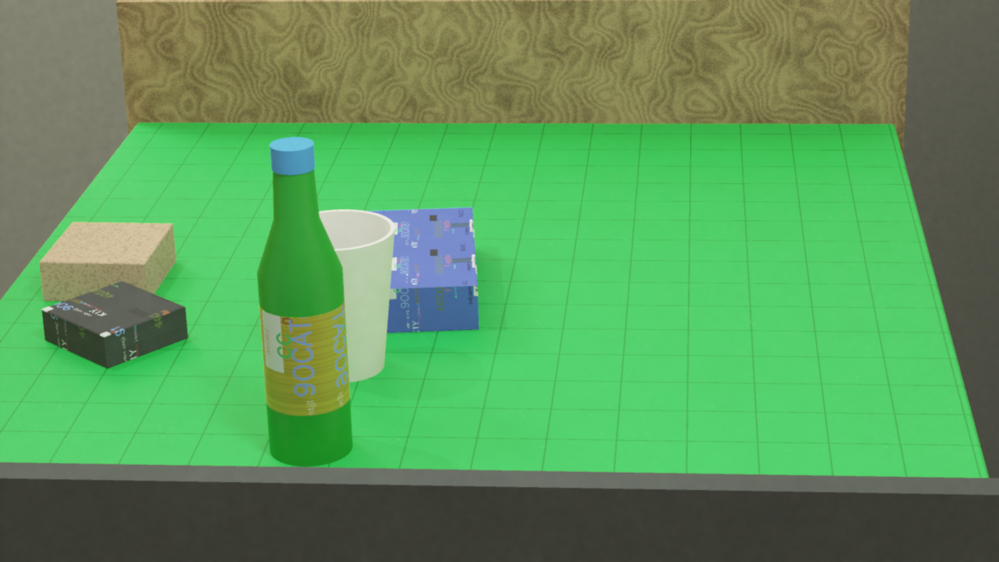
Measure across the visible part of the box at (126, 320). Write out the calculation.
Real size ≈ 10.1 cm
Edge pixels: (56, 345), (176, 303)
Size in the image = √((176 − 56)² + (345 − 303)²) = 127 px
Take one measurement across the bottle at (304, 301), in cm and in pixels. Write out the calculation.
Real size ≈ 5.9 cm
Edge pixels: (259, 304), (344, 299)
Size in the image = √((344 − 259)² + (304 − 299)²) = 85 px
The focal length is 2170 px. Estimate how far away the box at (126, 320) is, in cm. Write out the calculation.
Depth = focal length × real size ÷ size in the image = 2170 × 10.1 ÷ 127 = 172.6 cm
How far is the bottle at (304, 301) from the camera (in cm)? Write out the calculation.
Depth = focal length × real size ÷ size in the image = 2170 × 5.9 ÷ 85 = 150.6 cm
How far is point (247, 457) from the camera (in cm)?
155.7
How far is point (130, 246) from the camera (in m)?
1.86
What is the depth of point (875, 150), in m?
2.15
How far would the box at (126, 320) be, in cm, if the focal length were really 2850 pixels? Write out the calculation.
Depth = focal length × real size ÷ size in the image = 2850 × 10.1 ÷ 127 = 226.7 cm
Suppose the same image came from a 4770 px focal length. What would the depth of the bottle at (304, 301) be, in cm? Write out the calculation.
Depth = focal length × real size ÷ size in the image = 4770 × 5.9 ÷ 85 = 331.1 cm
